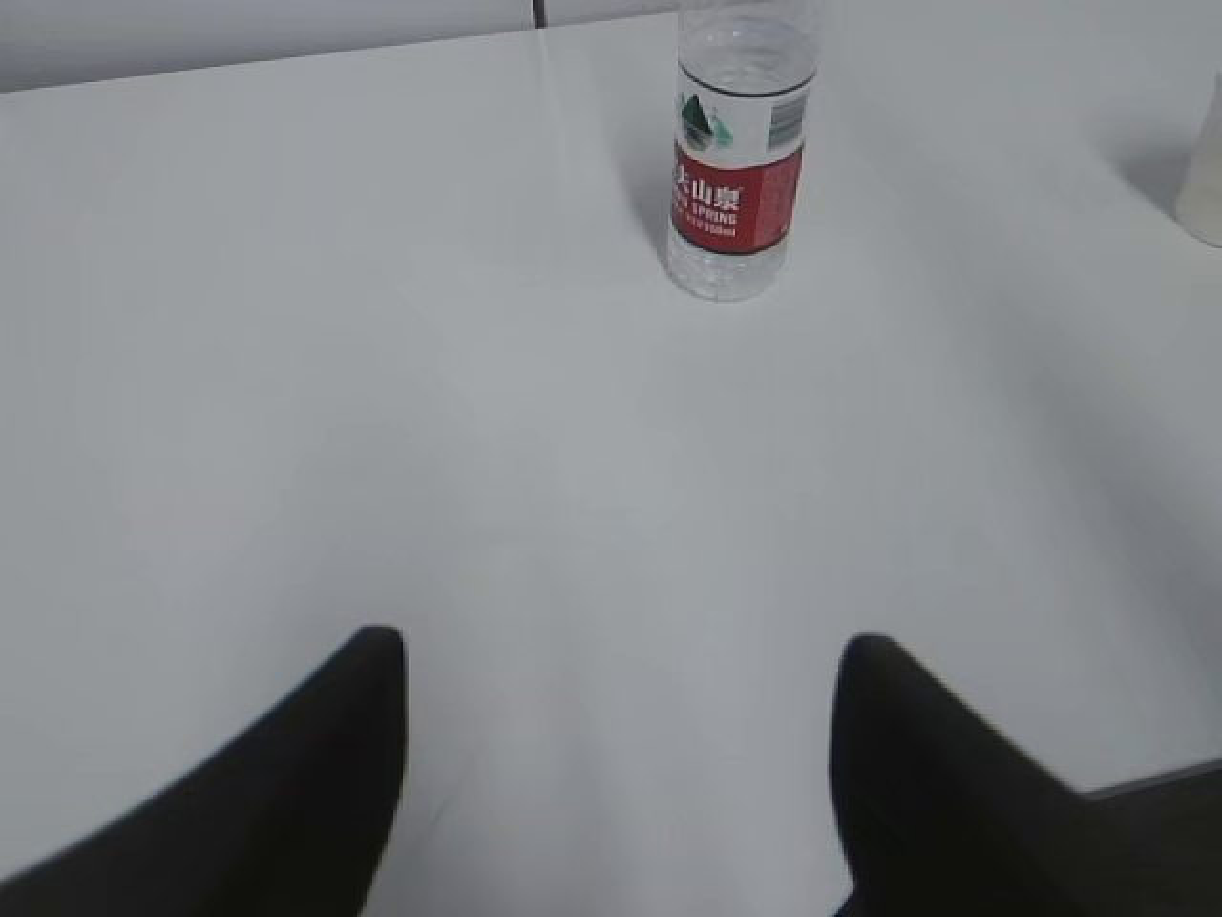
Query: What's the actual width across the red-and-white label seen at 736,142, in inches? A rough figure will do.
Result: 2
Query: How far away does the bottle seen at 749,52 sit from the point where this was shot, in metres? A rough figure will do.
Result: 0.39
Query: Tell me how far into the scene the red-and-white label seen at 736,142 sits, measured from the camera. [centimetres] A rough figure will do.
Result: 41
